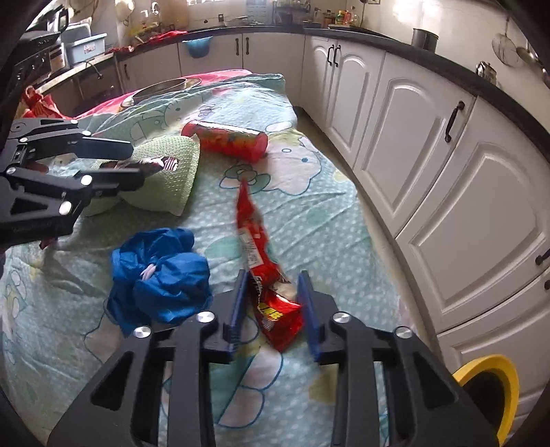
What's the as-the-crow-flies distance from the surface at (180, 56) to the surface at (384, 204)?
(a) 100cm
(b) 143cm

b

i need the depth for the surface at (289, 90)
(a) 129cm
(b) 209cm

a

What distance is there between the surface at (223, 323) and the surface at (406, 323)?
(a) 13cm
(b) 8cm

a

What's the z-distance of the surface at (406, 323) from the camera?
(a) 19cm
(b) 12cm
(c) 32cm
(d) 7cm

b

